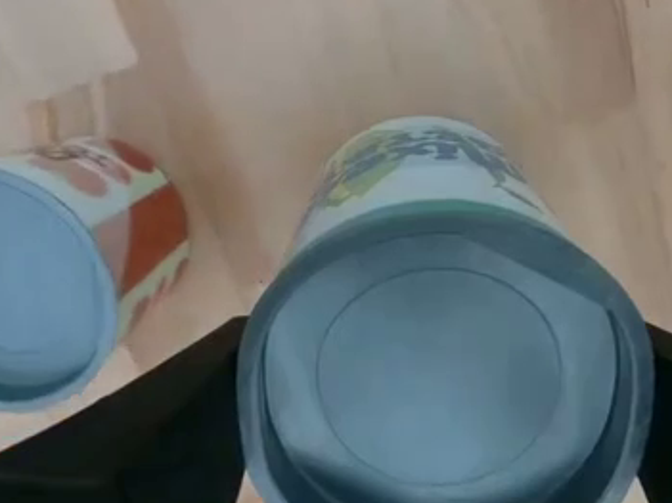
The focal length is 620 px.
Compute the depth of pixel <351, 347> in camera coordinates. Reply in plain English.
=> From the lens, pixel <351, 347> is about 96 millimetres away.
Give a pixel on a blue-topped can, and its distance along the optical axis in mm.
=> <437, 387>, 96 millimetres
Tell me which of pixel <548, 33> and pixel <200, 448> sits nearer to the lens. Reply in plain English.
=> Measured from the camera, the closer of pixel <548, 33> and pixel <200, 448> is pixel <200, 448>.
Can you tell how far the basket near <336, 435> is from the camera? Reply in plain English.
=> I can't spot any basket.
